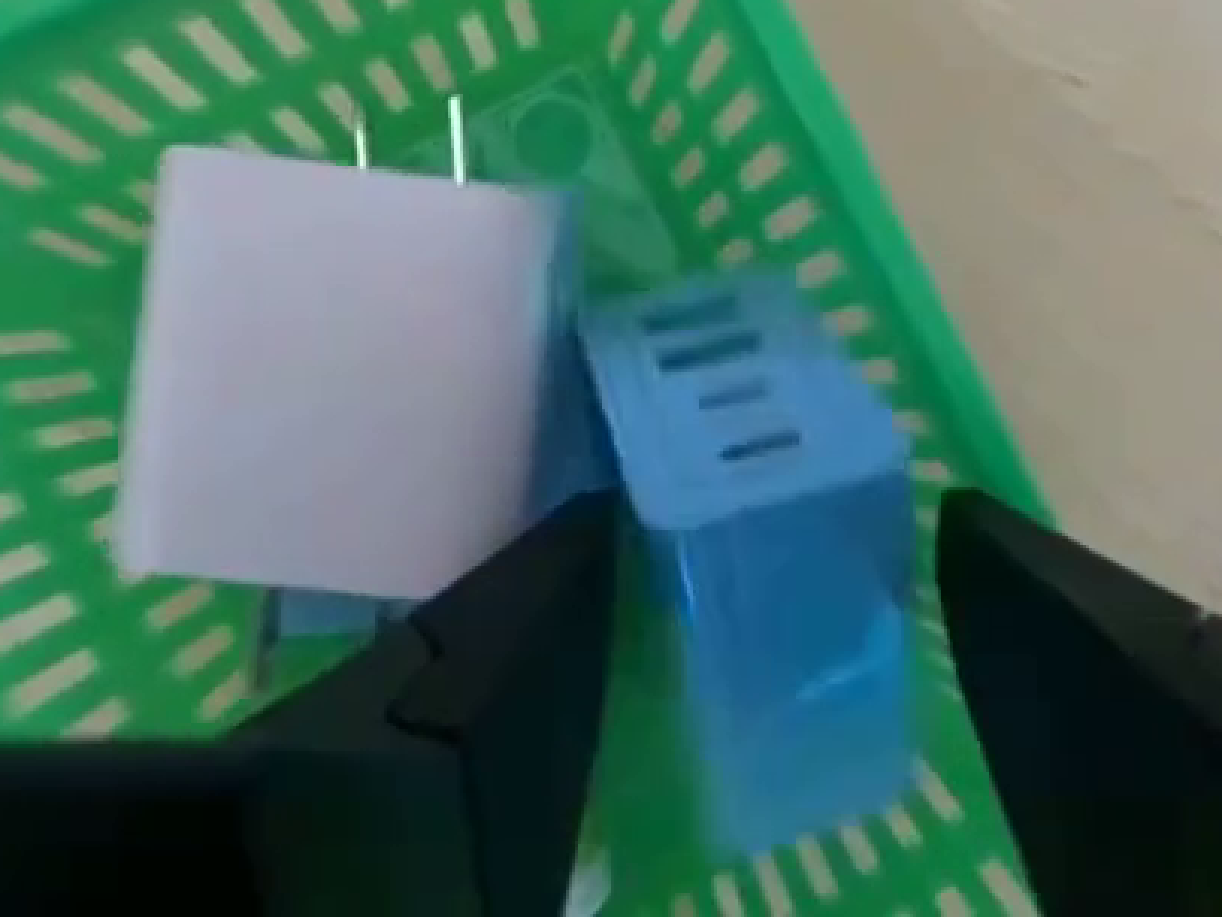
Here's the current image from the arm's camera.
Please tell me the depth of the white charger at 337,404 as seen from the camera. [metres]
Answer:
about 0.099 metres
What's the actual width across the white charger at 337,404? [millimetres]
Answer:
about 41 millimetres
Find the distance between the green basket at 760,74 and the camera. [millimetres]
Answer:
about 108 millimetres
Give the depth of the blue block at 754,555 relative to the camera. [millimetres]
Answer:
about 93 millimetres
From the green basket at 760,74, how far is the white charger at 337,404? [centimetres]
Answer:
about 5.7 centimetres
